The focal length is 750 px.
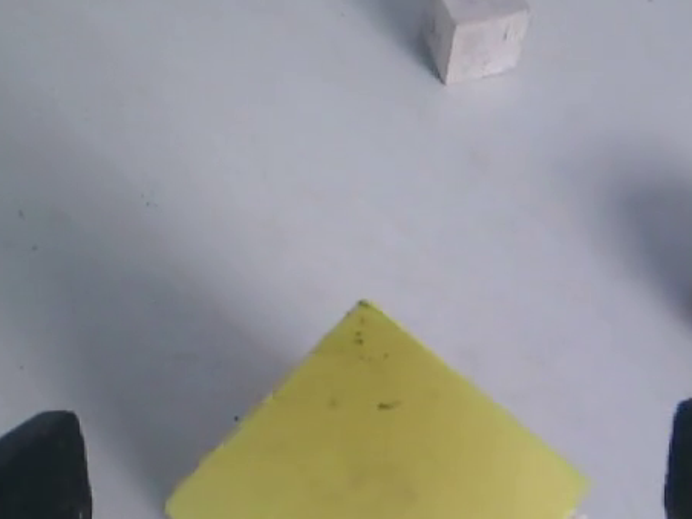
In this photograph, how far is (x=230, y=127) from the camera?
0.367 metres

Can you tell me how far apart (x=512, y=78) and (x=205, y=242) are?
17.7cm

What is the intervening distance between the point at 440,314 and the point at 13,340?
17.5 centimetres

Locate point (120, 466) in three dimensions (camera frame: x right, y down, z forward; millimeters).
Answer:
(-84, 77, 288)

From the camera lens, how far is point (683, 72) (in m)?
0.388

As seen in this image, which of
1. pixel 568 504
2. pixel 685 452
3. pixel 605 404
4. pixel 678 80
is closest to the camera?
pixel 685 452

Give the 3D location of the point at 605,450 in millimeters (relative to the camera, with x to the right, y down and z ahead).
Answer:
(100, 74, 292)

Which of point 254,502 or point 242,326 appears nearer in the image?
point 254,502

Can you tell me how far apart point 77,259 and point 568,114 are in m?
0.242

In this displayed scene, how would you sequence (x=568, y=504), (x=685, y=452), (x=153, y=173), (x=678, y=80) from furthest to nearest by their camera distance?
(x=678, y=80) → (x=153, y=173) → (x=568, y=504) → (x=685, y=452)

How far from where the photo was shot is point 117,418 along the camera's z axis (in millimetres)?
297

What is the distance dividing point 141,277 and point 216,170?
0.207 ft

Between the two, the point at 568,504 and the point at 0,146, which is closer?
the point at 568,504

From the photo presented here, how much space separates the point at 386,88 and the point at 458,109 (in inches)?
1.50

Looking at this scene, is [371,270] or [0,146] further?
[0,146]

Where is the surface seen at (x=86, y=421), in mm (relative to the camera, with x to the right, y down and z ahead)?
(-100, 62, 296)

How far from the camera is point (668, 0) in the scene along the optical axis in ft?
1.359

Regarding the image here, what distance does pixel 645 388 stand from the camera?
0.997 feet

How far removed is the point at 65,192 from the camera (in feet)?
1.141

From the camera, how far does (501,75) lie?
38.6 centimetres

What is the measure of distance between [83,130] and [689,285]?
0.287 metres

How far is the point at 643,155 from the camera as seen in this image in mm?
362

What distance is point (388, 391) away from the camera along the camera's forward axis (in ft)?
0.519
